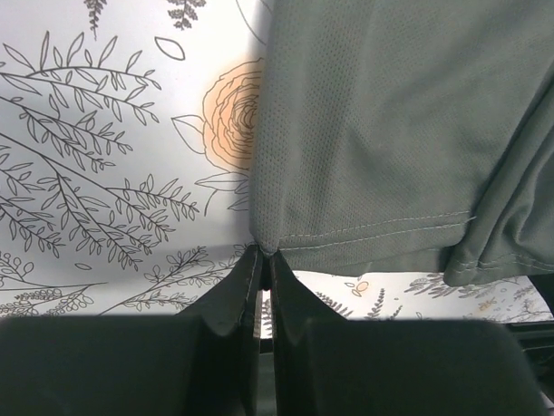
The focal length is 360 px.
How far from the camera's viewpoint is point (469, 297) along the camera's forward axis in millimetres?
246

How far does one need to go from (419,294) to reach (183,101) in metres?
0.183

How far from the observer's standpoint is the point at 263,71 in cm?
11.4

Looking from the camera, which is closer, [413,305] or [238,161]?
[238,161]

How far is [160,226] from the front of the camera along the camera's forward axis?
5.18 inches

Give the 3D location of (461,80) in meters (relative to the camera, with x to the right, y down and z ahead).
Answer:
(0.070, -0.049, 0.137)

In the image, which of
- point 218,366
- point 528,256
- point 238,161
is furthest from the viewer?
point 528,256

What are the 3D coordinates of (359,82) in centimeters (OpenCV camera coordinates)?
(2.8, -4.3, 12.2)

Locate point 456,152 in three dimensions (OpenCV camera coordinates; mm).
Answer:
(78, -24, 156)

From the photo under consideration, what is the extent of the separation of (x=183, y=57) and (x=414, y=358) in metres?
0.101

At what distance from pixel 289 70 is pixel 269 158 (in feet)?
0.097

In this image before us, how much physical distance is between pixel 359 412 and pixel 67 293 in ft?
0.452

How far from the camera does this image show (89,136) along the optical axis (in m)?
0.106

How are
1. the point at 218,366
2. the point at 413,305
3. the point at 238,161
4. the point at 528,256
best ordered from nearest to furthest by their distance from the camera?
the point at 218,366 < the point at 238,161 < the point at 528,256 < the point at 413,305

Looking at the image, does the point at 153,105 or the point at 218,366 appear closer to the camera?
the point at 218,366

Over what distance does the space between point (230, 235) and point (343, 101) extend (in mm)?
67

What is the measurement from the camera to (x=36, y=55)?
0.299ft

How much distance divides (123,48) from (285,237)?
90 millimetres

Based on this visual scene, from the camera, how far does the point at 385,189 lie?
0.155m

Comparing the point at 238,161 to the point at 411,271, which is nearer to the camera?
the point at 238,161

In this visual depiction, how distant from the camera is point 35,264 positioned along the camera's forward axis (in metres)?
0.122

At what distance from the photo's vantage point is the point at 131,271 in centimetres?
13.8

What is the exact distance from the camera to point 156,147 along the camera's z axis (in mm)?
115
